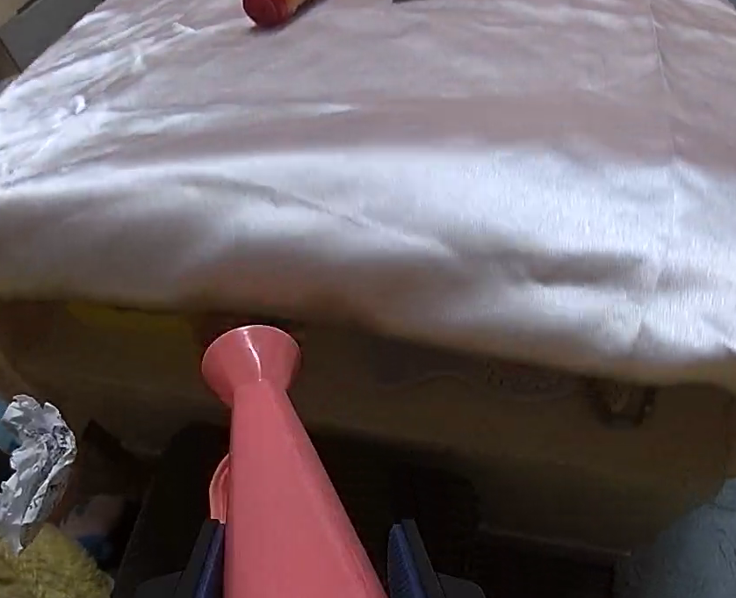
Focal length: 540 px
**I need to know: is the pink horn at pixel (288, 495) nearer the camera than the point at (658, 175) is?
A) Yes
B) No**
A)

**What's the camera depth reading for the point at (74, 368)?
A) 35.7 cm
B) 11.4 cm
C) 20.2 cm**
A)

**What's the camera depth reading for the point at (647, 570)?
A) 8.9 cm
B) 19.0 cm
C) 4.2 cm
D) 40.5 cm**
D)

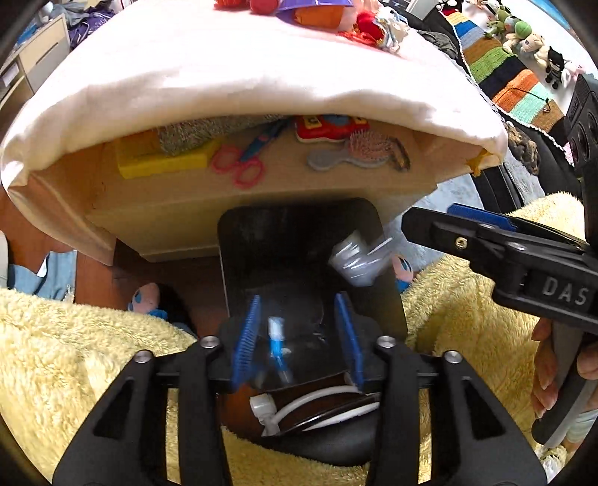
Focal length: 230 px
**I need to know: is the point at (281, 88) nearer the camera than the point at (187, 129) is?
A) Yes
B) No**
A)

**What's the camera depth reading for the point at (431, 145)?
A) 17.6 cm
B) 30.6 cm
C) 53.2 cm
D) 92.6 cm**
B)

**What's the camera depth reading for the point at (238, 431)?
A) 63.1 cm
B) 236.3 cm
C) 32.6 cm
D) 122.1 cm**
C)

